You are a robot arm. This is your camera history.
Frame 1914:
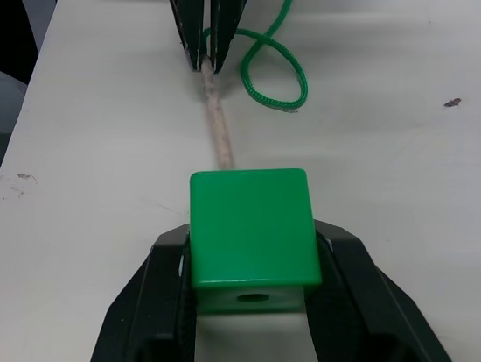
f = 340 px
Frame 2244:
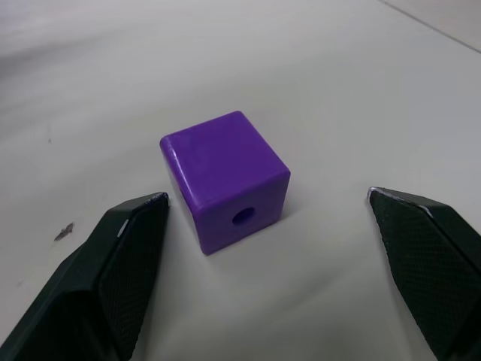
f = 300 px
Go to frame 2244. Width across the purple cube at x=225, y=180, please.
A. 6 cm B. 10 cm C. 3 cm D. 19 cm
C
